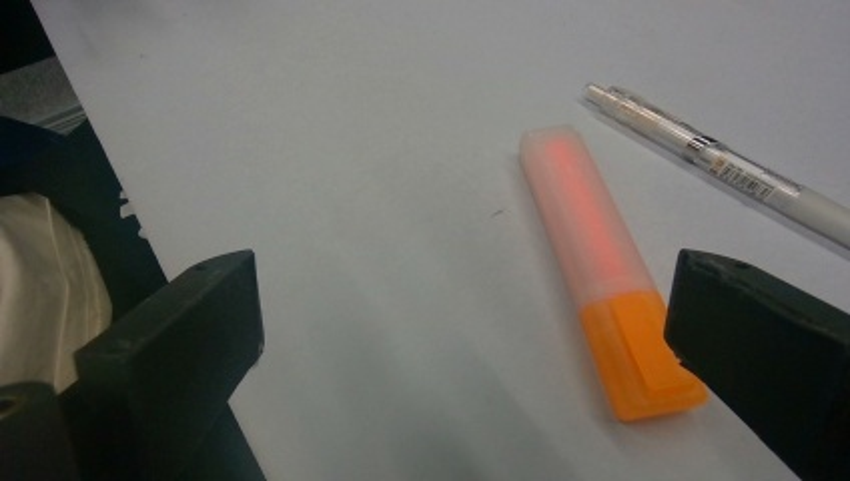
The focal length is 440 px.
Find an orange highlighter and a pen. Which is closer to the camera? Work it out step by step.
Orange highlighter: at (602, 271), depth ≈ 14.9 cm
Pen: at (722, 167), depth ≈ 18.0 cm
Comparison: 14.9 < 18.0
Answer: orange highlighter
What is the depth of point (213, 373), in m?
0.076
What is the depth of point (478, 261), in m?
0.169
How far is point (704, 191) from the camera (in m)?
0.181
